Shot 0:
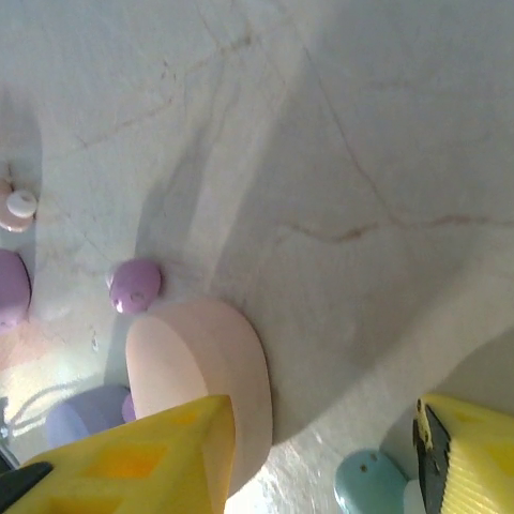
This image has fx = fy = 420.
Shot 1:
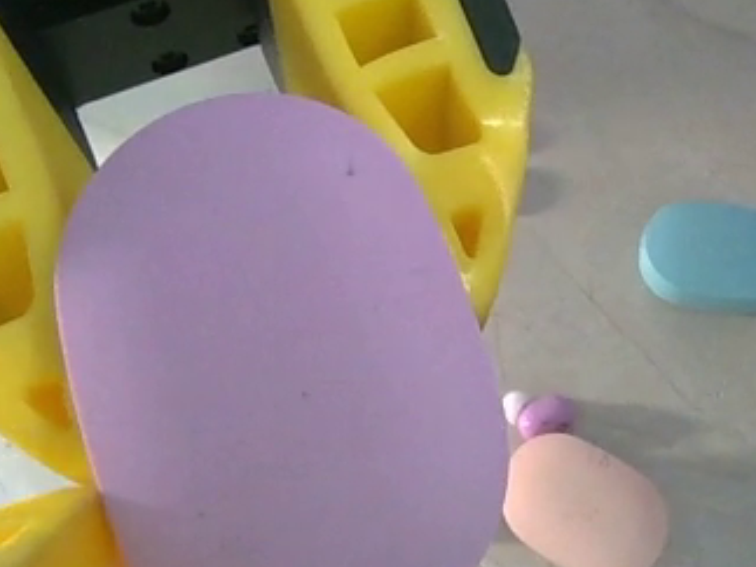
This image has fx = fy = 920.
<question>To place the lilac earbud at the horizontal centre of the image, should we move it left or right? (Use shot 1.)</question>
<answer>Left</answer>
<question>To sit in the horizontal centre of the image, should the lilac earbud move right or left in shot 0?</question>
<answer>Right</answer>
